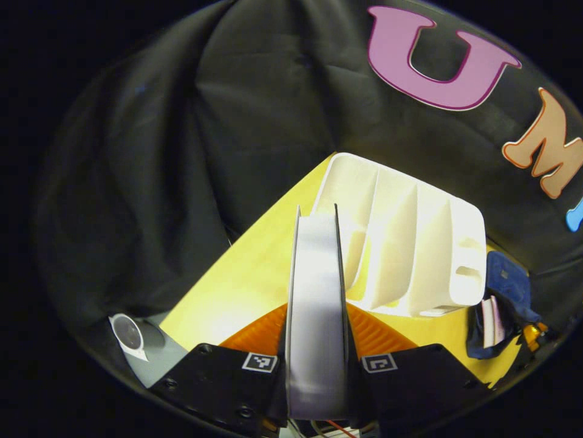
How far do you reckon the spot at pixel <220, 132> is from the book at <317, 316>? ~50.9 cm
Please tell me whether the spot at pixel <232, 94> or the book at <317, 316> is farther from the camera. the spot at pixel <232, 94>
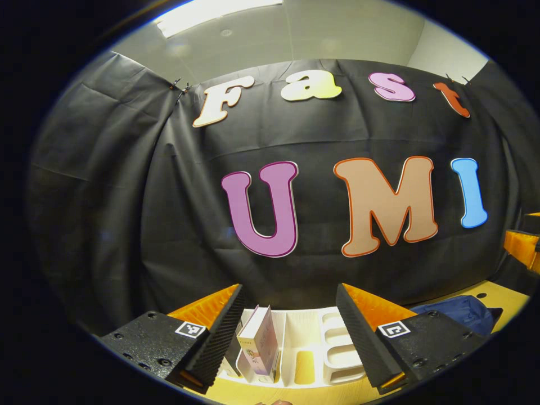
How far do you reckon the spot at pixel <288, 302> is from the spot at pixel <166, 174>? ~72.8 cm
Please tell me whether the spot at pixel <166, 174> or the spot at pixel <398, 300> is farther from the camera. the spot at pixel <166, 174>
